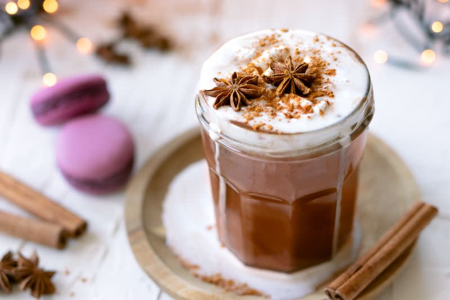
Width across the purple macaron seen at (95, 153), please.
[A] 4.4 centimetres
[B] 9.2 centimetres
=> A
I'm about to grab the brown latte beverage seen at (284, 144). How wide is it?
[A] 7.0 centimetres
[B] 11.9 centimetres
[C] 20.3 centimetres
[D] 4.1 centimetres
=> A
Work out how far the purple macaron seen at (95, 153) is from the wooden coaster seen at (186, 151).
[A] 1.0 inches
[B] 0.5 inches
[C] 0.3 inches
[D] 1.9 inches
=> D
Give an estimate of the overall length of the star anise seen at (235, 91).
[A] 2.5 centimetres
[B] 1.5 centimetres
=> A
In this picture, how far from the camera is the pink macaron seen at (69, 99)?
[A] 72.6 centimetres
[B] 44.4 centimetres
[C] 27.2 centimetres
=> B
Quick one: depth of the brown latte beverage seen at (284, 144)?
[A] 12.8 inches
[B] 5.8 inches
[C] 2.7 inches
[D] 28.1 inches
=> A
